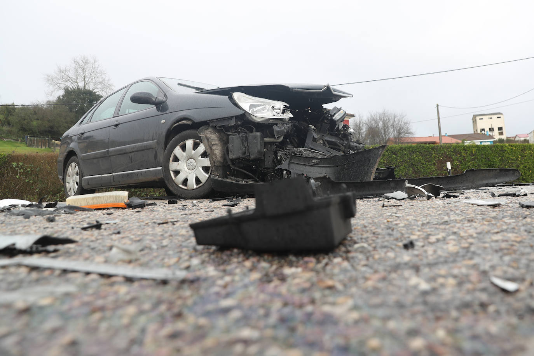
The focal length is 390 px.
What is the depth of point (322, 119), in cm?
385.6
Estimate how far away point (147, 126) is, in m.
4.030
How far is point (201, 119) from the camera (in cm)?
361.3
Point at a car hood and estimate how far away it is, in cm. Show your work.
Location: (287, 93)
Endpoints: (198, 92), (351, 95)
Apparent size = √((351 − 198)² + (95 − 92)²) = 153 px
Real size ≈ 142.7 cm
Depth = focal length × real size ÷ apparent size = 390 × 142.7 ÷ 153 = 363.7 cm
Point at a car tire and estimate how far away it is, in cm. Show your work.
Location: (187, 166)
Endpoints: (182, 131), (192, 198)
Apparent size = √((192 − 182)² + (198 − 131)²) = 68 px
Real size ≈ 64.5 cm
Depth = focal length × real size ÷ apparent size = 390 × 64.5 ÷ 68 = 369.9 cm
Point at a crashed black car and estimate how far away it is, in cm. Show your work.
Location: (212, 138)
Endpoints: (63, 143), (383, 146)
Apparent size = √((383 − 63)² + (146 − 143)²) = 320 px
Real size ≈ 309.2 cm
Depth = focal length × real size ÷ apparent size = 390 × 309.2 ÷ 320 = 376.8 cm
